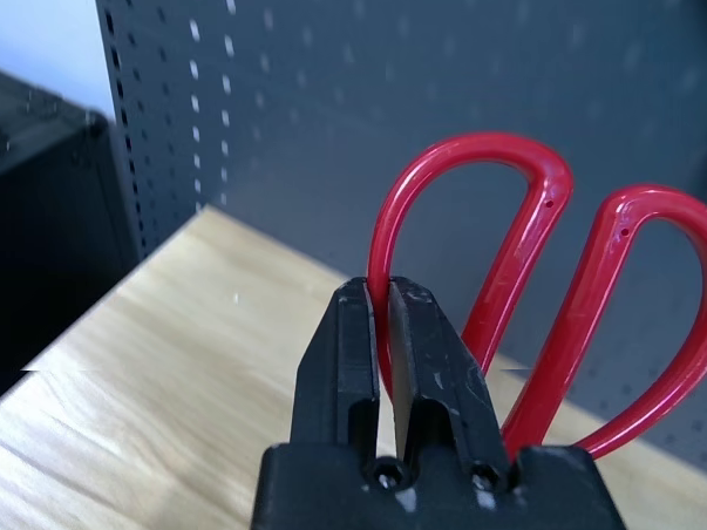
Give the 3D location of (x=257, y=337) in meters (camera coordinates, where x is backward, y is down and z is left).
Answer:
(-0.304, 0.048, 0.064)

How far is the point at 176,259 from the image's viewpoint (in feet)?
1.08

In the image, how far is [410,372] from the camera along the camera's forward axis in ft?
0.27

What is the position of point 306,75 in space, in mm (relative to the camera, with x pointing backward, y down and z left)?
(-259, -107, 27)

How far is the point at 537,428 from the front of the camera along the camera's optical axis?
0.10m

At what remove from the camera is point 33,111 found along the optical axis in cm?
56.3

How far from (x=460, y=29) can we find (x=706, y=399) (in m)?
0.27

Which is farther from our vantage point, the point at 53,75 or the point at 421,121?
the point at 53,75

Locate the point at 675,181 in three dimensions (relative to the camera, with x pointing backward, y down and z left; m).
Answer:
(-0.213, -0.039, -0.149)

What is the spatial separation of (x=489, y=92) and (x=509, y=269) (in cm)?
14.6

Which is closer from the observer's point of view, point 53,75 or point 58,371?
point 58,371

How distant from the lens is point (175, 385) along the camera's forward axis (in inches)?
10.64

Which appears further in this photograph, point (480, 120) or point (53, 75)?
point (53, 75)

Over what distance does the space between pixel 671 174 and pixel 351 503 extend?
226 millimetres

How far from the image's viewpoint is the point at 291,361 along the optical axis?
11.76 inches

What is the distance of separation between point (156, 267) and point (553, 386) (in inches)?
11.28

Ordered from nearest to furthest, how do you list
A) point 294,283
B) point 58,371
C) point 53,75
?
point 58,371 < point 294,283 < point 53,75

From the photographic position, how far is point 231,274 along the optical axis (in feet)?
1.09

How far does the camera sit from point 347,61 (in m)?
0.24

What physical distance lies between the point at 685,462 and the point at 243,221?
0.36 metres

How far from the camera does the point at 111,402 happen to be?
0.26 meters

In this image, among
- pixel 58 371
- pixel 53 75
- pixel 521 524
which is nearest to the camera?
pixel 521 524

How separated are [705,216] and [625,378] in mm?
237
